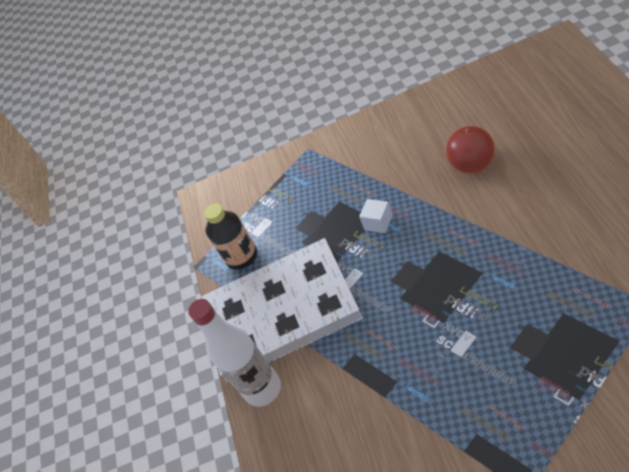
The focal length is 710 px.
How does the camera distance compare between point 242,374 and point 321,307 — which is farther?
point 321,307

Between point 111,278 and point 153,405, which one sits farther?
point 111,278

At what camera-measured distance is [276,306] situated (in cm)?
111.6

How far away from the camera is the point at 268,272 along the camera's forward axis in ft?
3.811

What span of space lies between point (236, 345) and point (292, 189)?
430 mm

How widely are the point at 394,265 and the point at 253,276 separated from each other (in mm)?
232

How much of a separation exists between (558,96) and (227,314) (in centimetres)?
68.5

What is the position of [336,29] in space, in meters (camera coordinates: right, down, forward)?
(0.089, -0.831, 2.856)

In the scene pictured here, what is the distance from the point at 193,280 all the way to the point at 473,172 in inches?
51.16

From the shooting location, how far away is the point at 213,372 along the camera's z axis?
203.9 centimetres

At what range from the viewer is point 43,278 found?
8.128ft

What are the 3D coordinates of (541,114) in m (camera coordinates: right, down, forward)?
(0.393, -0.211, 1.233)

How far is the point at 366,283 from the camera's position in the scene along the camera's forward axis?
3.690 ft

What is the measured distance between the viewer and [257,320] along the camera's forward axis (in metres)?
1.111

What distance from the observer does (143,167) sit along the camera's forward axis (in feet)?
8.803

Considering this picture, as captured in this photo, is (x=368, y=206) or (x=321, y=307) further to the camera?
(x=368, y=206)

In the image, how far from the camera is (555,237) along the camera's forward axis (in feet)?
3.530
